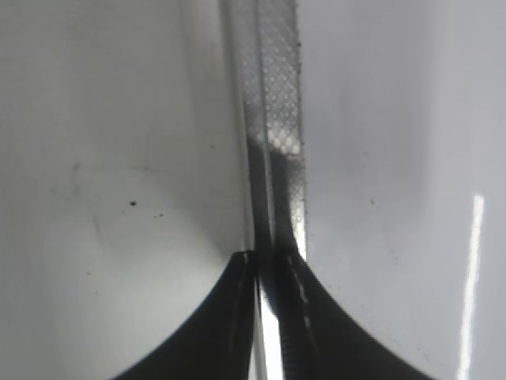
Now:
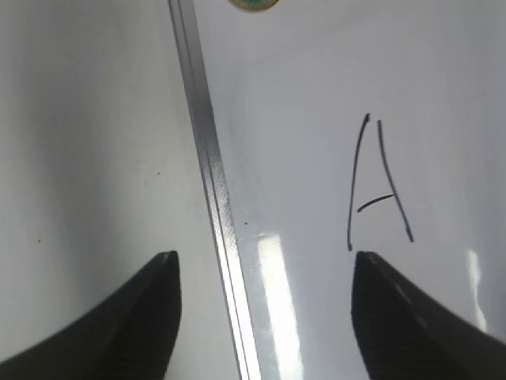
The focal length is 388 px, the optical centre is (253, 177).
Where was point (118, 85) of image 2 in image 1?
out of view
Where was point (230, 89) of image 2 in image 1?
out of view
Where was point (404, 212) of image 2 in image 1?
out of view
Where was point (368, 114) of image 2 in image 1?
out of view
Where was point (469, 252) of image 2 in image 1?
out of view
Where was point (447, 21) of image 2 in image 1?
out of view
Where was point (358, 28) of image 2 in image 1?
out of view
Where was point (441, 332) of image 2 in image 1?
on the gripper
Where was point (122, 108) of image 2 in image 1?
[31, 19]
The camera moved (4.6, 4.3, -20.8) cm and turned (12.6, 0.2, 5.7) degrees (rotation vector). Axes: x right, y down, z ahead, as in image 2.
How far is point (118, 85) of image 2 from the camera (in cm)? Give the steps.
Match in image 1: out of view, so can't triangulate
Depth by eye ≈ 30.9 cm
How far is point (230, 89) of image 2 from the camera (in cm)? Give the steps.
Match in image 1: out of view, so can't triangulate
Depth by eye ≈ 31.8 cm
